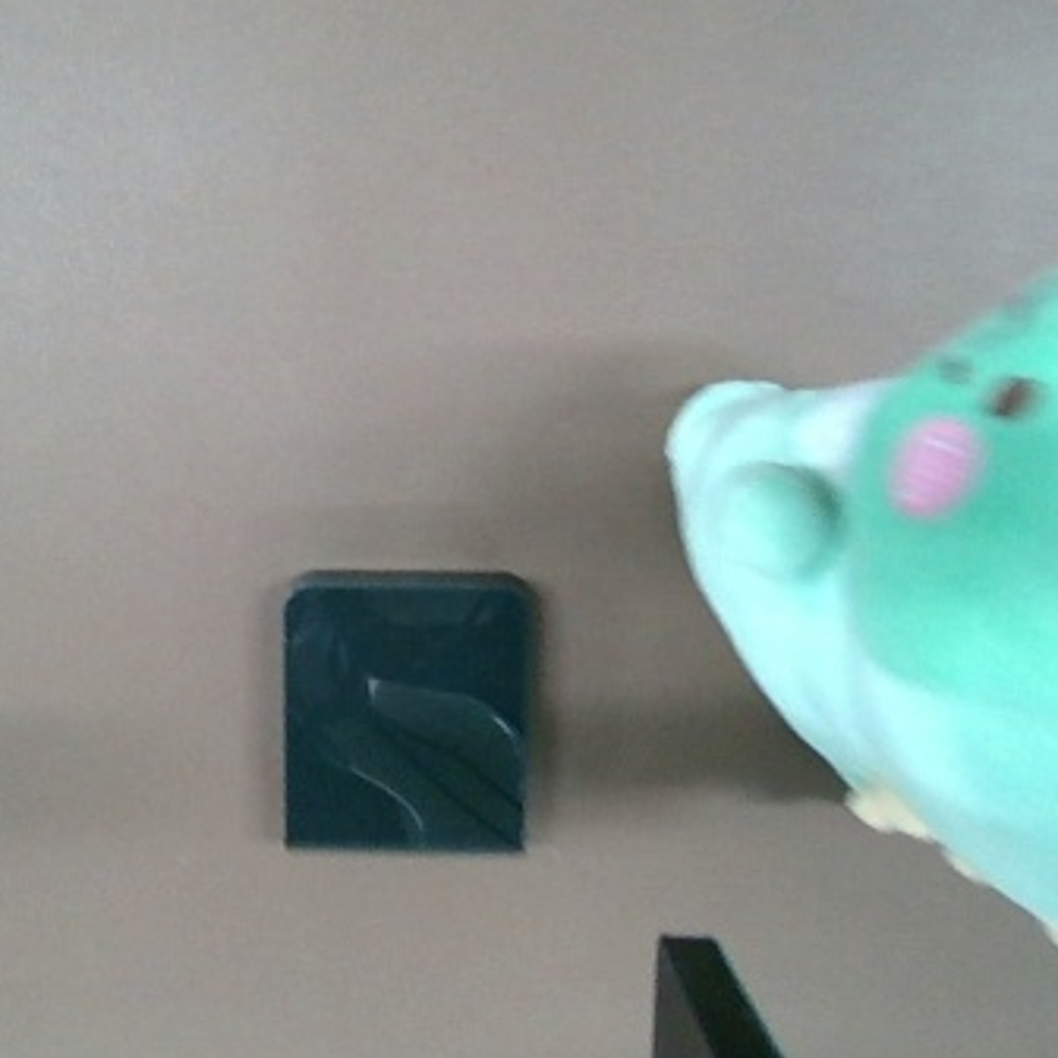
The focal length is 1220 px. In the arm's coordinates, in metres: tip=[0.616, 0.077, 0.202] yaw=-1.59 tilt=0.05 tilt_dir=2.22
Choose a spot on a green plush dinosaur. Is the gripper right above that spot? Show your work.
Green plush dinosaur: pixel (1056, 580)
Spot straight below the gripper: (371, 629)
Gap right in the image ≈ 0.116 m
Gap up in the image ≈ 0.044 m
Image right, in the arm's axes = (cos(yaw), sin(yaw)) = (cos(-1.59), sin(-1.59)) = (-0.019, -1.000)
Image up, in the arm's axes = (-sin(yaw), cos(yaw)) = (1.000, -0.019)
Move = gap right * image right + gap up * image up = 0.116 * (-0.019, -1.000) + 0.044 * (1.000, -0.019) = (0.042, -0.117) m
New position = tip + move = (0.616, 0.077) + (0.042, -0.117) = (0.658, -0.040) m
Distance to move = sqrt(0.042^2 + (-0.117)^2) = 0.124 m
Lined up (within 0.02 m)? 0.124 >= 0.02, so no
